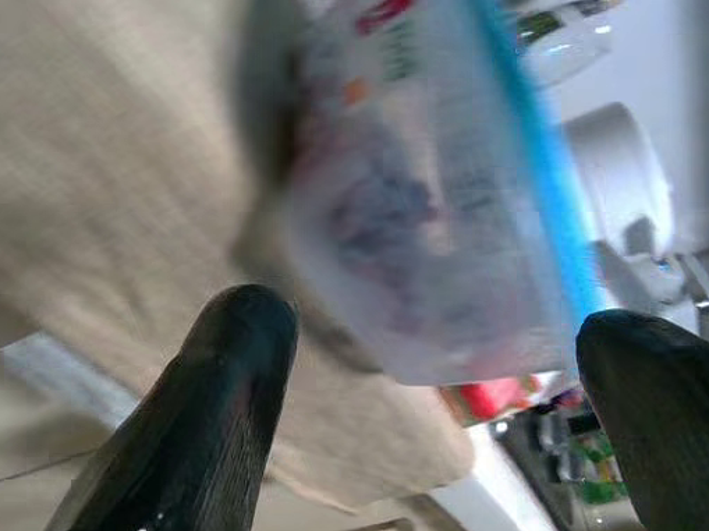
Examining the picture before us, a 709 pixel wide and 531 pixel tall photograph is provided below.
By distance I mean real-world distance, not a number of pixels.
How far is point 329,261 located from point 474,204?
1.83 inches

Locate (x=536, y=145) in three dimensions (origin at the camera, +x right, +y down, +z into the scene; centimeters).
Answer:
(4.1, -2.7, 12.7)

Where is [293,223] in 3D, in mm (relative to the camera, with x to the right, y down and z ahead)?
(-18, -12, 169)

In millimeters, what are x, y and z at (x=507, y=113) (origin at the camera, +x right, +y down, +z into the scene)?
(37, -36, 135)

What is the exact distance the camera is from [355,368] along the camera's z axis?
0.683 feet

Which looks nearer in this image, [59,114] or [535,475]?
[59,114]

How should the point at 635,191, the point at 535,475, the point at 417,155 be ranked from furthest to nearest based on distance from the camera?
the point at 635,191 > the point at 535,475 > the point at 417,155

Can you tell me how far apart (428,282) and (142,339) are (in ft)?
0.303

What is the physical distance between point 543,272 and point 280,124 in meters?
0.102

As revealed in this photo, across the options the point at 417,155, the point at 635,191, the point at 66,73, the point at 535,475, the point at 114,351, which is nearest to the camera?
the point at 66,73

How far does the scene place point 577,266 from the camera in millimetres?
128

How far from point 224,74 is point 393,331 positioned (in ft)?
0.293

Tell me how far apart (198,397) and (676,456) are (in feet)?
0.195

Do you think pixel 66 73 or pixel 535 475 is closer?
pixel 66 73

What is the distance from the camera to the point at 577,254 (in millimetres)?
127

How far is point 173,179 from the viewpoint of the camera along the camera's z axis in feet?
0.472

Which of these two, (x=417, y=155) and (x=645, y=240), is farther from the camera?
(x=645, y=240)

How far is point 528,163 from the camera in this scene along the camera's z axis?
127mm

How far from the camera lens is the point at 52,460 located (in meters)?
0.322

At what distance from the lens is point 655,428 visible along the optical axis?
73mm

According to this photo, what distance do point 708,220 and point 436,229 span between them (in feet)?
3.329

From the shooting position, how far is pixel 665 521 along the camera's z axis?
72 mm

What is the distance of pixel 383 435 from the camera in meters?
0.249
